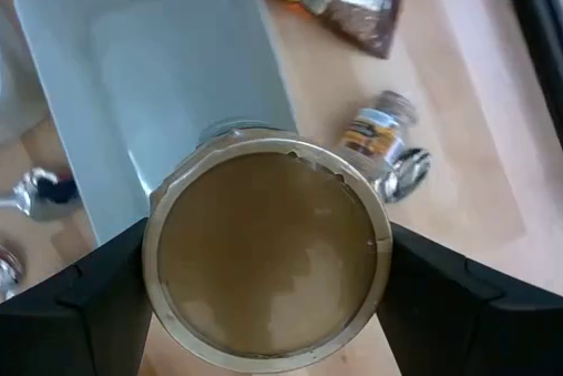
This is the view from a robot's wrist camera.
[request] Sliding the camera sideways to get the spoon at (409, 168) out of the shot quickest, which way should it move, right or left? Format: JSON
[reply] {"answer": "left"}
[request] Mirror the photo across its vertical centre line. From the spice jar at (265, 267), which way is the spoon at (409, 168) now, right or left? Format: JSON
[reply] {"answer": "left"}
